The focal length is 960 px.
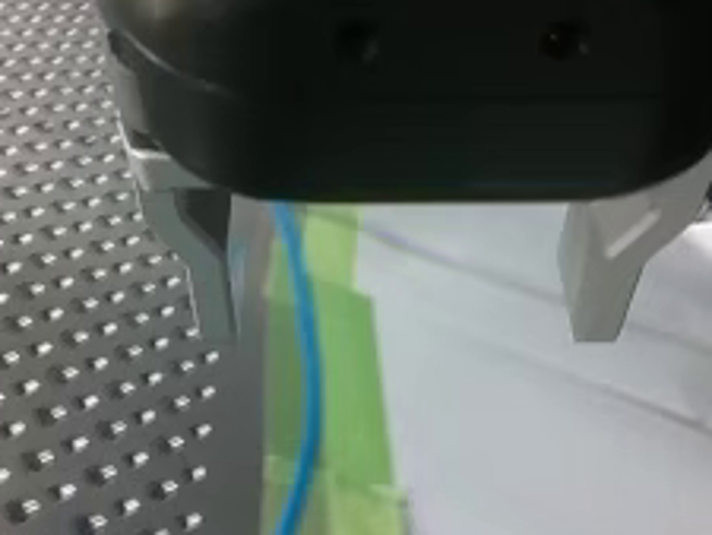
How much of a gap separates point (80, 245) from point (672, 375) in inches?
12.14

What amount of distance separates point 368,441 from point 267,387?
0.143 feet

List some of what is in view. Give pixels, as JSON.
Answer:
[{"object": "cable", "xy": [311, 356]}]

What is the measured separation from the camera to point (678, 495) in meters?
0.421

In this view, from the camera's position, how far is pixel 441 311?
46.4 cm

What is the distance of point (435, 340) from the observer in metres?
0.441

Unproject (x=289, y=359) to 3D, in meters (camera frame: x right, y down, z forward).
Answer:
(-0.027, 0.037, 0.384)

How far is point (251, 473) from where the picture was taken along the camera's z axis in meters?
0.327

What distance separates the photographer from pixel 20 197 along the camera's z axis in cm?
40.2

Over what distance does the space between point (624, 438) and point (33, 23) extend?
0.379 metres

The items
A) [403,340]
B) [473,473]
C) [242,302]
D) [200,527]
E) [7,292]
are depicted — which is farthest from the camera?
[403,340]

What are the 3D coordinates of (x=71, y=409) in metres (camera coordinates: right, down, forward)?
(-0.096, 0.048, 0.320)

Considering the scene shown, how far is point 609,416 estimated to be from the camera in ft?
1.476

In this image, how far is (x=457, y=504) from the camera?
1.172 feet

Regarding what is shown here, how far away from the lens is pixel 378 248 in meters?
0.487

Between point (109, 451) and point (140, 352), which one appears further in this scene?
point (140, 352)

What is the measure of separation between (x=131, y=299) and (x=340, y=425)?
0.096 m

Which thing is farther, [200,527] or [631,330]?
[631,330]
